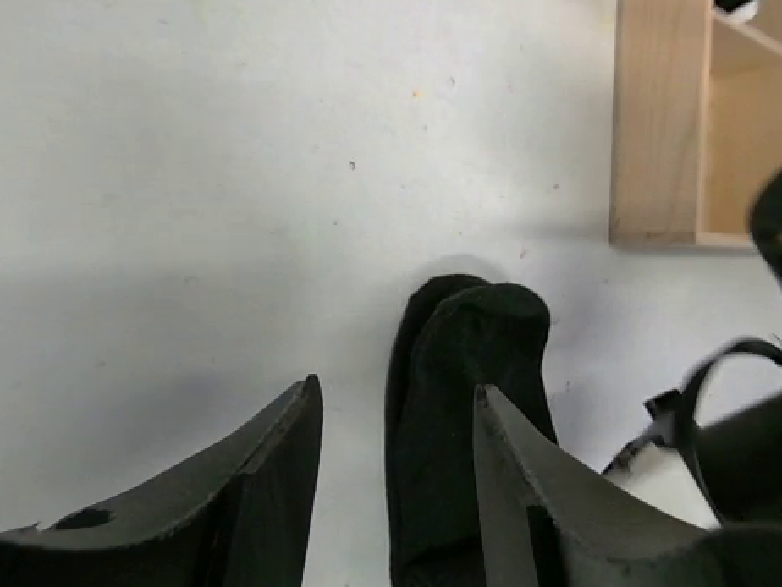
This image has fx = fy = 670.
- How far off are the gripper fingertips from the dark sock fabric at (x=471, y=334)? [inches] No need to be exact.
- Around 5 in to the dark sock fabric at (x=471, y=334).
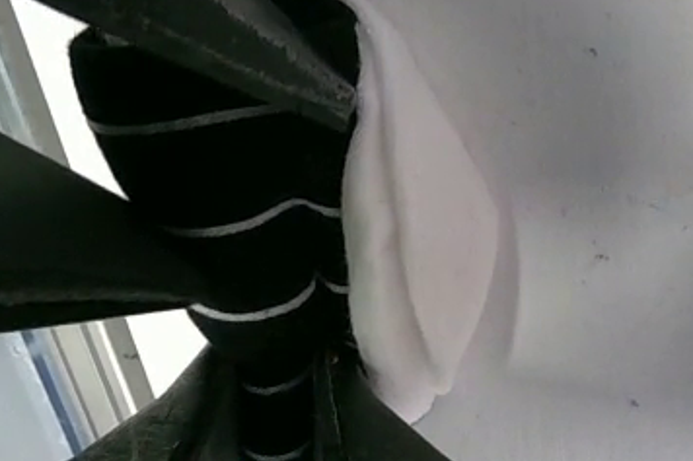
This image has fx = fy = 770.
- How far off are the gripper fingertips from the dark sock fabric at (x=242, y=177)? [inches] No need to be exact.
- Around 2 in to the dark sock fabric at (x=242, y=177).
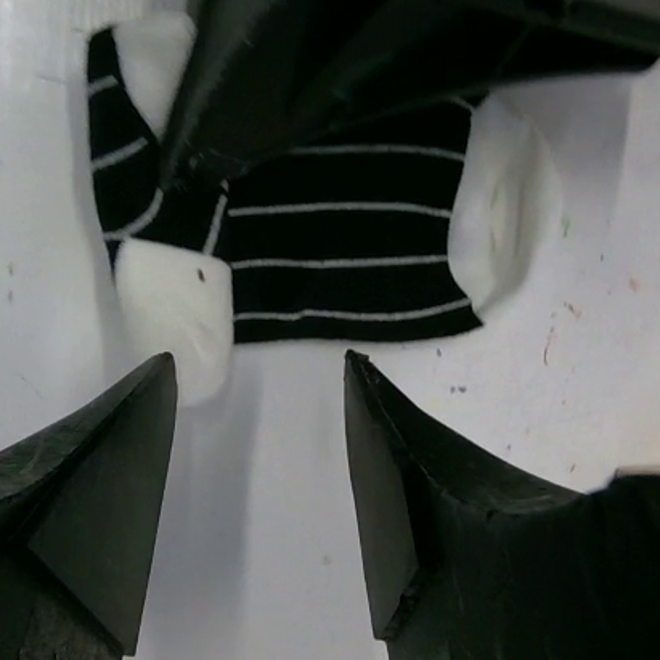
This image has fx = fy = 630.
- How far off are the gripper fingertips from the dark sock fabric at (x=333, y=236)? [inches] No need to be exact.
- Around 2 in to the dark sock fabric at (x=333, y=236).
